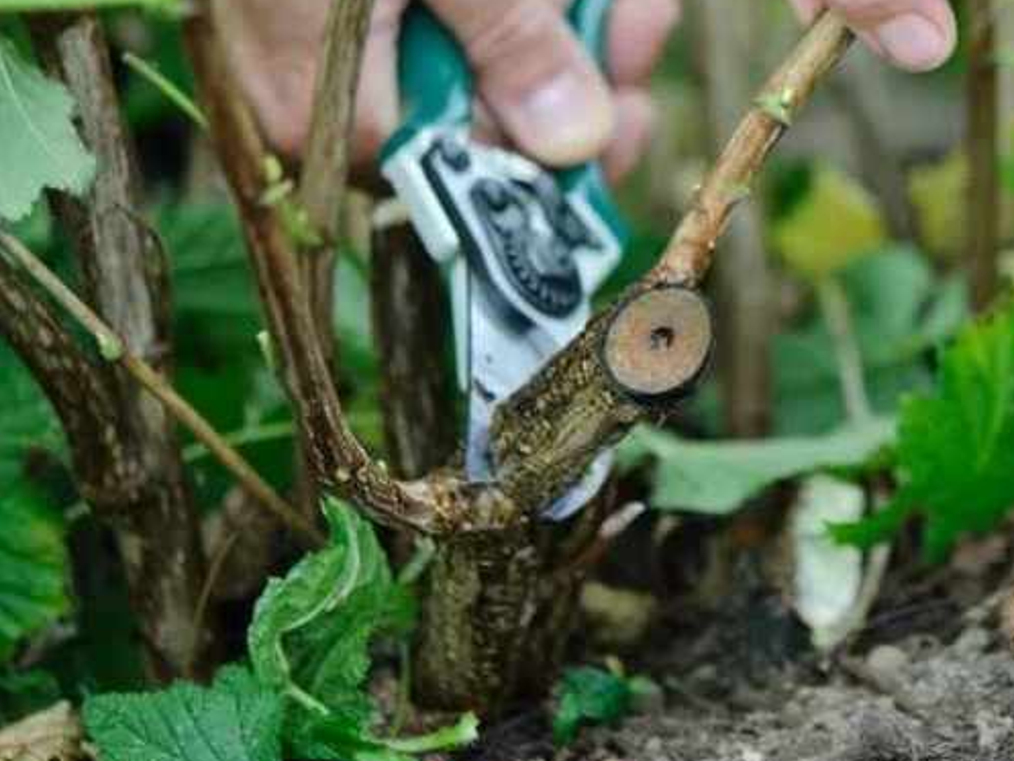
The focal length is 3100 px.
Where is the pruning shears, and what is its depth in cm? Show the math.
Pixel: (500, 229)
Endpoints: (421, 5), (547, 517)
Apparent size = √((547 - 421)² + (517 - 5)²) = 527 px
Actual size ≈ 14.2 cm
Depth = focal length × actual size / apparent size = 3100 × 14.2 / 527 = 83.5 cm
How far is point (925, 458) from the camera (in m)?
0.871
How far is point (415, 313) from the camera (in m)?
0.873
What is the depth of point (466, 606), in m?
0.806
